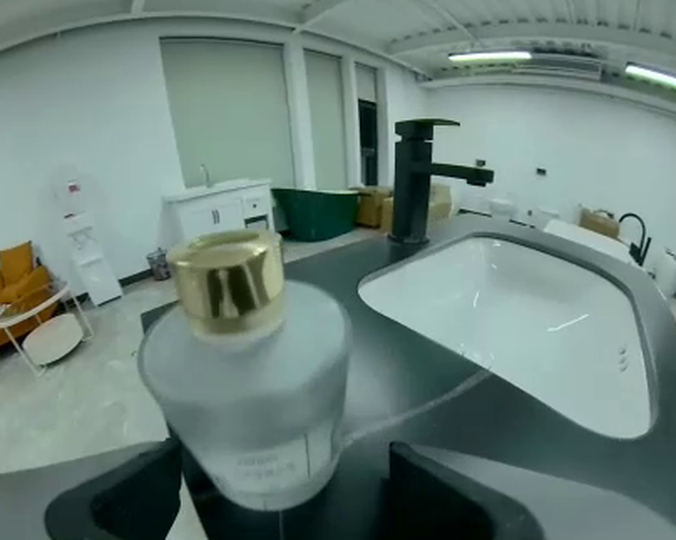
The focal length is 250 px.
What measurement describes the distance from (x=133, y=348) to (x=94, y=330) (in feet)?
2.072

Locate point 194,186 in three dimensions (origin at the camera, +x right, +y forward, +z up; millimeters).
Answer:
(-1634, 2686, 1066)

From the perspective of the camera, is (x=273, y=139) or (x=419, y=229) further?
(x=273, y=139)

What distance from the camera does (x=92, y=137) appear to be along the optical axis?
1.662m

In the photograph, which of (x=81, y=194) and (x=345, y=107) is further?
(x=345, y=107)

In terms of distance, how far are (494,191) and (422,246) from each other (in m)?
5.432

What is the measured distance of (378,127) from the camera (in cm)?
458.8

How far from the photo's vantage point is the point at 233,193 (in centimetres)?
242.2

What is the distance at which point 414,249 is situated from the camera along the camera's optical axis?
0.399 meters

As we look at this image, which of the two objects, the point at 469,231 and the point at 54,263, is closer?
the point at 469,231

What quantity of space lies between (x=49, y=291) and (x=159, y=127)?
6.489 feet

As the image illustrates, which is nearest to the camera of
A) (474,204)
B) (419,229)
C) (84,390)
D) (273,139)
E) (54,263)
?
(419,229)

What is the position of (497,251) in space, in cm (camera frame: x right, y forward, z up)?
(32.8, 50.7, 4.7)

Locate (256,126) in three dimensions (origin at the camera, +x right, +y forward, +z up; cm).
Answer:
(-96.4, 307.3, 192.3)

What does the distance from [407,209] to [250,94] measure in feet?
11.455

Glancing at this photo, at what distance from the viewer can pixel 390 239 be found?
0.435 metres

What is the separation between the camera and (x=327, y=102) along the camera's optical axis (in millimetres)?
3729

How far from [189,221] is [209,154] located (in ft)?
3.579

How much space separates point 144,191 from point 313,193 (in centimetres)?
185.5

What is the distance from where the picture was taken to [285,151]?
11.383ft

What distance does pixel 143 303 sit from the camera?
183.3 cm

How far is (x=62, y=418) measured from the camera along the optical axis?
683mm

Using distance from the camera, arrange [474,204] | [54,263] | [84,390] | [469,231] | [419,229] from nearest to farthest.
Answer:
[419,229] < [469,231] < [84,390] < [54,263] < [474,204]
